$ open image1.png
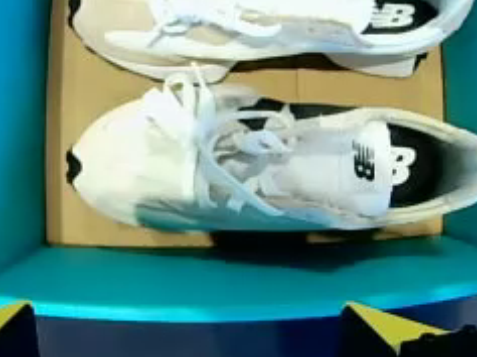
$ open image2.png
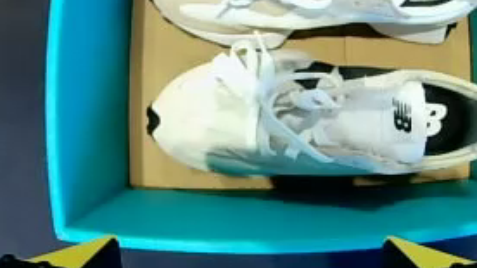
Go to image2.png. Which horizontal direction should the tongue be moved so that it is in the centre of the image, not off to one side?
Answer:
left
